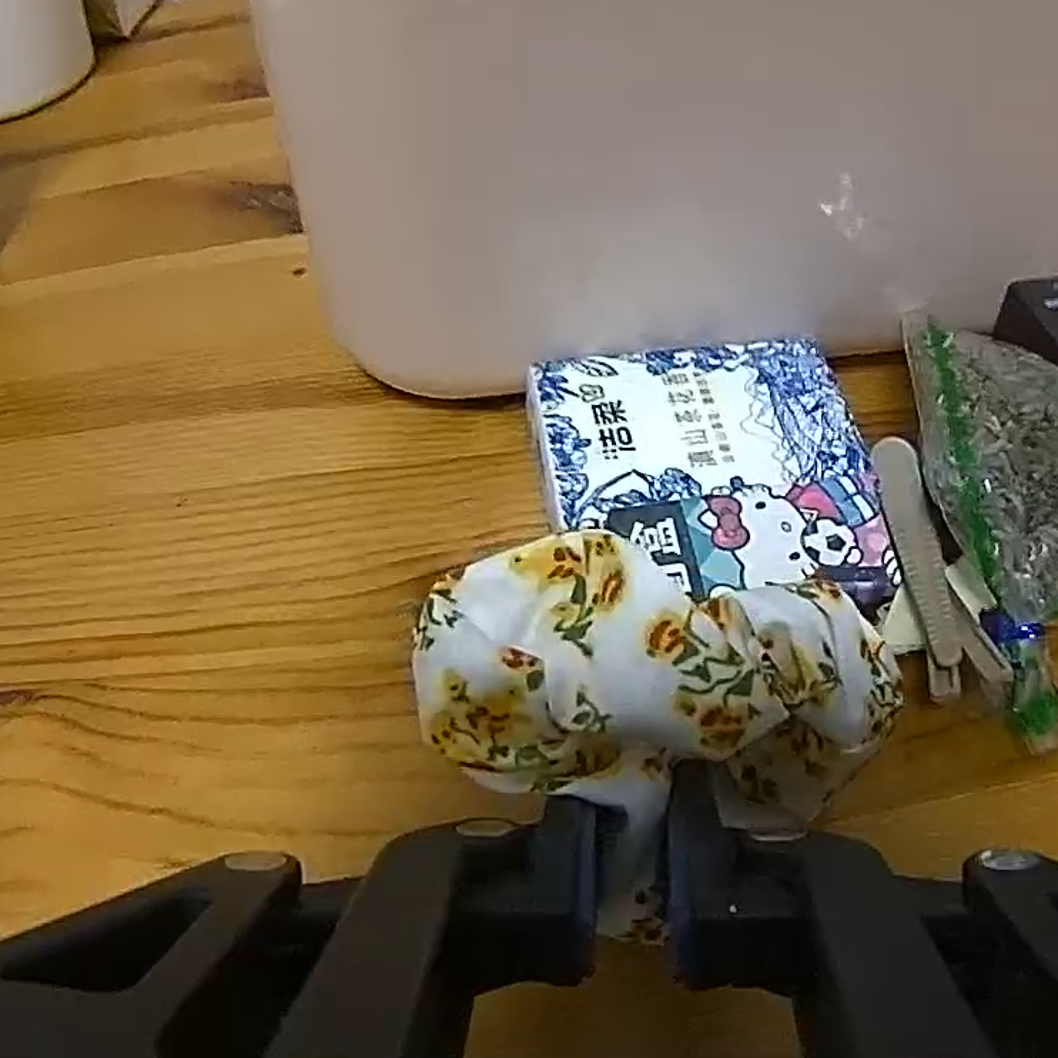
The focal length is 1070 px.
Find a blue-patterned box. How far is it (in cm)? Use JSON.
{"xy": [730, 461], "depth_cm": 20.3}
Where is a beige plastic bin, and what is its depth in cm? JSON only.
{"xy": [612, 29], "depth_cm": 16.3}
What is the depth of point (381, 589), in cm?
20.9
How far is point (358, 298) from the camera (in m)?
0.213
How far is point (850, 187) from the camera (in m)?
0.202
